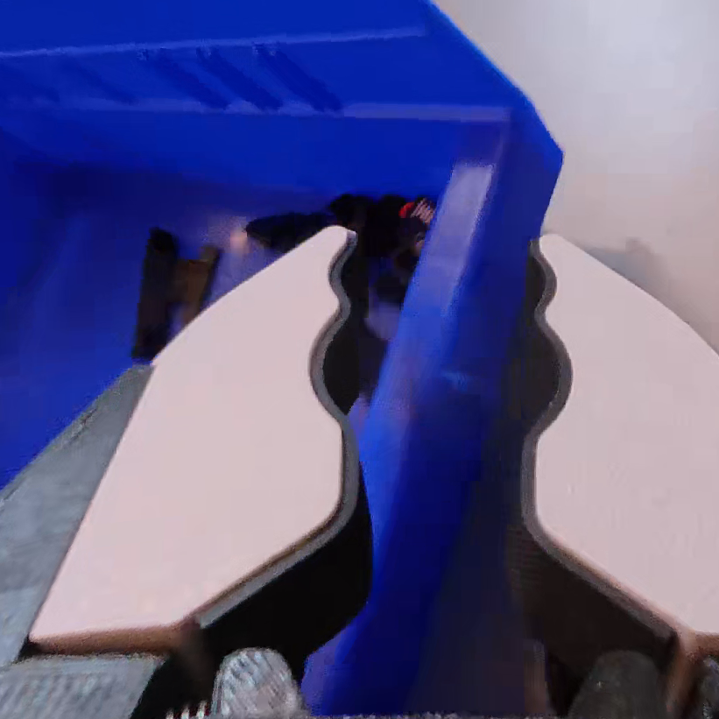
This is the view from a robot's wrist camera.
The range offset of the spot at pixel (652,182) beyond the spot at pixel (653,428) is 9.5 cm.
The Euclidean distance from the spot at pixel (598,101) to the spot at pixel (424,321) measures 9.6 cm.
distance from the spot at pixel (564,384) to the spot at pixel (653,428) is roughly 1.3 cm
